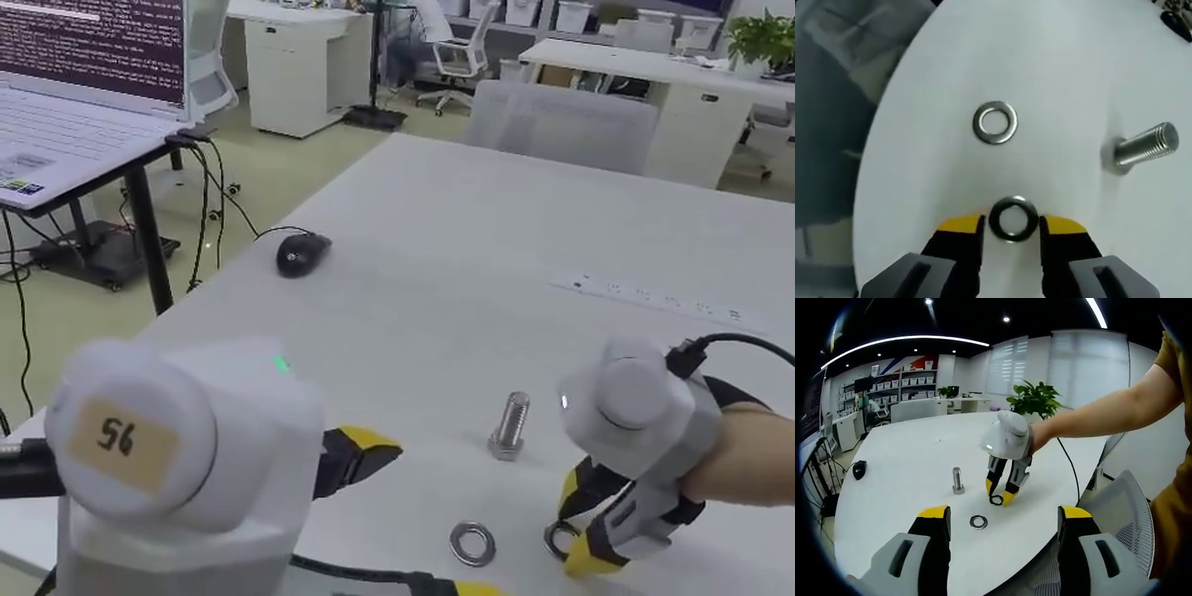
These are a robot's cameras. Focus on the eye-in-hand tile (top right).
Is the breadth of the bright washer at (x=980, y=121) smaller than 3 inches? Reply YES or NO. YES
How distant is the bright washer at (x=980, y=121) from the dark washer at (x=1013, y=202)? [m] roughly 0.067 meters
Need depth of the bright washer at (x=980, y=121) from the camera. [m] roughly 0.140 meters
